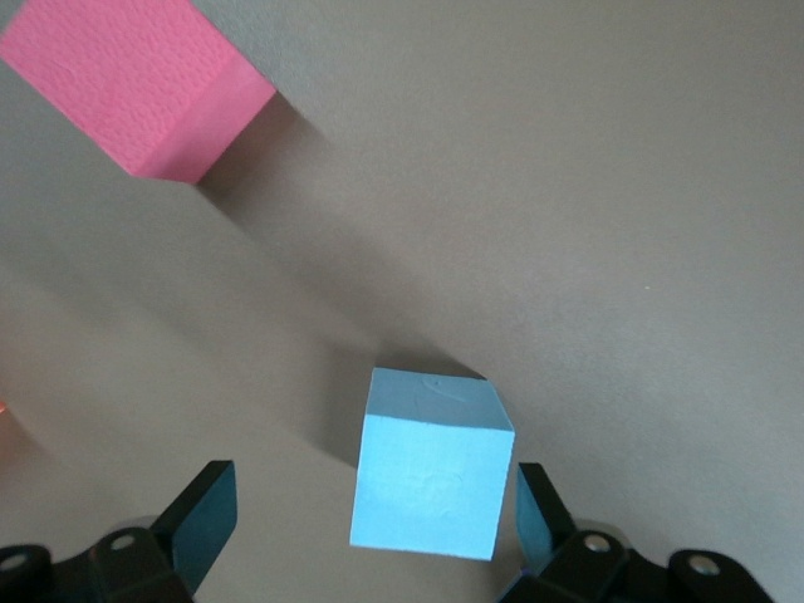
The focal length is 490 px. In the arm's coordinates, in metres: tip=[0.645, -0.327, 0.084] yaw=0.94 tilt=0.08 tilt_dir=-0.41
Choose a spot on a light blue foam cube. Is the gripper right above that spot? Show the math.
Light blue foam cube: pixel (432, 461)
Going straight down, the gripper lands at: (378, 450)
Error right in the picture ≈ 0.021 m
Error up in the picture ≈ -0.005 m
Picture right, in the arm's axes = (cos(yaw), sin(yaw)) = (cos(0.94), sin(0.94)) = (0.590, 0.808)
Picture up, in the arm's axes = (-sin(yaw), cos(yaw)) = (-0.808, 0.590)
Move = error right × picture right + error up × picture up = 0.021 × (0.590, 0.808) + (-0.005) × (-0.808, 0.590) = (0.016, 0.014) m
New position = tip + move = (0.645, -0.327) + (0.016, 0.014) = (0.661, -0.313) m
Distance to move = √(0.016² + 0.014²) = 0.021 m
Lined up (within 0.02 m)? 0.021 ≥ 0.02, so no
